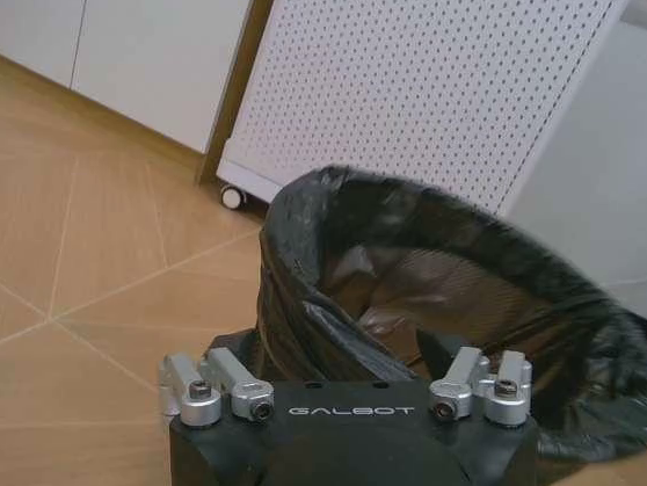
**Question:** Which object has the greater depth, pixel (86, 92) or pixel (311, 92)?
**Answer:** pixel (86, 92)

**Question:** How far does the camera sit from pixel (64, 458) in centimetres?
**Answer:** ~35.9 centimetres

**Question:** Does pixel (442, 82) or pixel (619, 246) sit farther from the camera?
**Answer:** pixel (619, 246)

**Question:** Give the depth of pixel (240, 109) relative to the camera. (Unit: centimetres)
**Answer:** ~92.0 centimetres

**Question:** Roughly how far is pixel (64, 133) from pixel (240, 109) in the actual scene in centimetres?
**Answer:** ~41.9 centimetres

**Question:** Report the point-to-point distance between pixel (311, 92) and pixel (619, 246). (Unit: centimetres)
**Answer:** ~92.3 centimetres

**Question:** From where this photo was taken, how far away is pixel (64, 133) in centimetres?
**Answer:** ~99.7 centimetres

